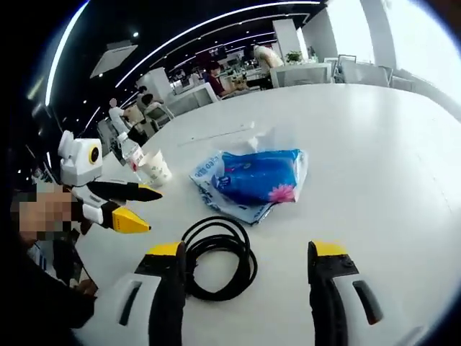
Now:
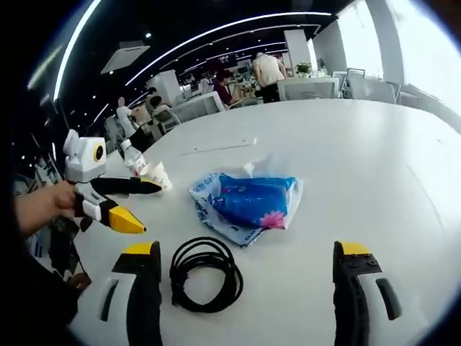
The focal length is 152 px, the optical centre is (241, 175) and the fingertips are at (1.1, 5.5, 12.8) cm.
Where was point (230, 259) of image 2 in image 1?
[245, 243]
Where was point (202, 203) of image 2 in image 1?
[206, 187]
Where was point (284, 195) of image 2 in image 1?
[291, 167]
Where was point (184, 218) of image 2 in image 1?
[187, 203]
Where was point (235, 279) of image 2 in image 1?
[249, 262]
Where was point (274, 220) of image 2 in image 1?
[284, 193]
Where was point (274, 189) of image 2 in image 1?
[280, 161]
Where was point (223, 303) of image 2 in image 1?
[237, 289]
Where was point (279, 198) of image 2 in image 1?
[286, 170]
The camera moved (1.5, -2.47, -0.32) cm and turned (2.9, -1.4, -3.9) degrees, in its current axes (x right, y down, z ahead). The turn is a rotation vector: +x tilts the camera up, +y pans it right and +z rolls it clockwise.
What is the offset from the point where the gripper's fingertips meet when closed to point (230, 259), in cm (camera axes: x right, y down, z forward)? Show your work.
In image 1: (245, 243)
Lens distortion: too large to triangulate
Estimated depth ≈ 20.1 cm
Right of the camera ≈ -1.7 cm
Down from the camera ≈ 12.6 cm
From the fingertips = (right, down, depth) - fingertips = (-1.7, 12.6, 20.1) - (1.1, 5.5, 12.8) = (-2.8, 7.1, 7.3) cm
If I closed now, would that point be between the fingertips? no
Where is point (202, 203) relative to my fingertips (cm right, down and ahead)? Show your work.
In image 1: (206, 187)
Lens distortion: too large to triangulate
Estimated depth ≈ 30.6 cm
Right of the camera ≈ -8.1 cm
Down from the camera ≈ 6.0 cm
From the fingertips = (right, down, depth) - fingertips = (-8.1, 6.0, 30.6) - (1.1, 5.5, 12.8) = (-9.2, 0.5, 17.8) cm
If I closed now, would that point be between the fingertips? no
